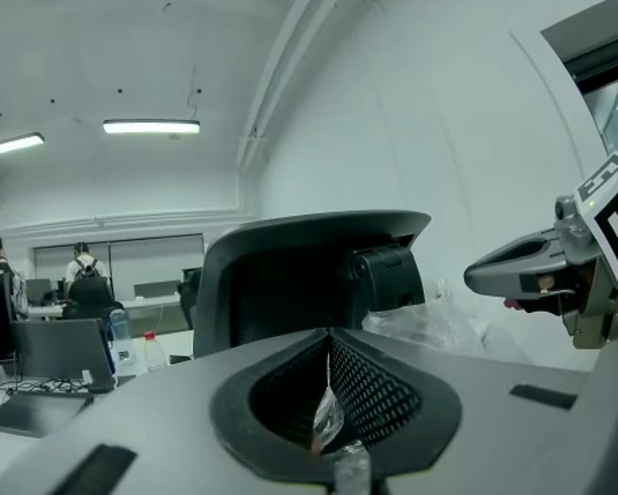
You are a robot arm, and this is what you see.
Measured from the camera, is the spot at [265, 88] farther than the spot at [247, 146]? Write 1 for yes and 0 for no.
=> 0
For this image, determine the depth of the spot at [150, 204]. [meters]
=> 2.87
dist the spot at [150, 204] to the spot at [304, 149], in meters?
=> 2.72
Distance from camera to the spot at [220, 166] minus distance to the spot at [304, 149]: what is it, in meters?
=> 1.33
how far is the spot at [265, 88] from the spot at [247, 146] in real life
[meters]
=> 1.24
